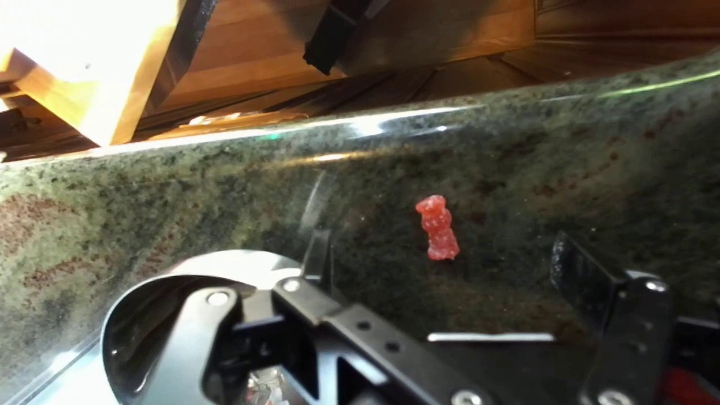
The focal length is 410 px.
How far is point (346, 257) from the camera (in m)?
0.203
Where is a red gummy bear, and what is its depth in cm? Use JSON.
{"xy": [438, 228], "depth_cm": 17.9}
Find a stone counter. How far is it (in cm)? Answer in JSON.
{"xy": [141, 224], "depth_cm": 22.4}
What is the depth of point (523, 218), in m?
0.176
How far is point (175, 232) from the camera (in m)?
0.221
